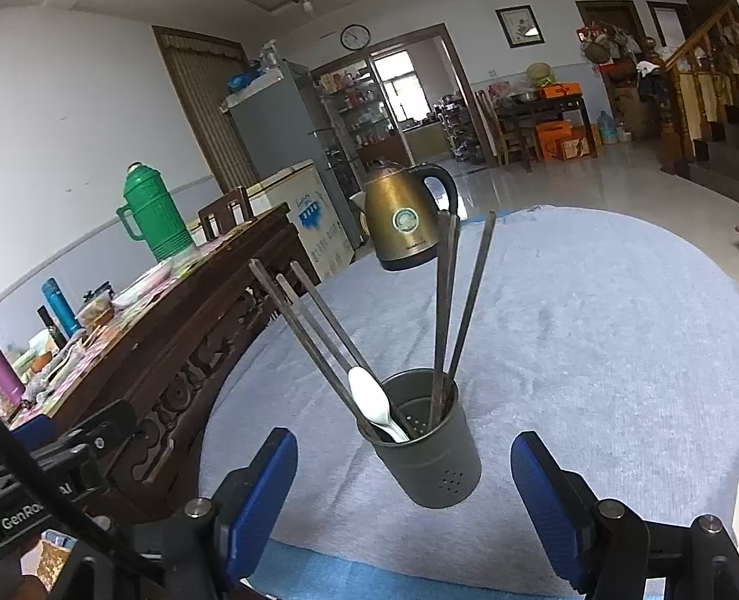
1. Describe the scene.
A home interior with a round, cloth-covered table in front, holding a cup of chopsticks with a spoon and a gold kettle. A carved dark wooden table with a green flask and other items stands on the left. Behind are a fridge, a doorway to another room, and a staircase on the right.
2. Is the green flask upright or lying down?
Upright
3. Please tell me the depth of the kettle near (405, 225) as seen from the camera. Use centimetres. Just the number.
72.4
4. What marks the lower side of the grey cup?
It has a cluster of small round holes.
5. If I'm looking through this camera, how far away is the white spoon near (375, 402) (centimetres)? Just the number.
26.1
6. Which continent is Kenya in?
Africa
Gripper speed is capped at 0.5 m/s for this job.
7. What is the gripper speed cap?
The gripper speed is capped at 0.5 m/s.
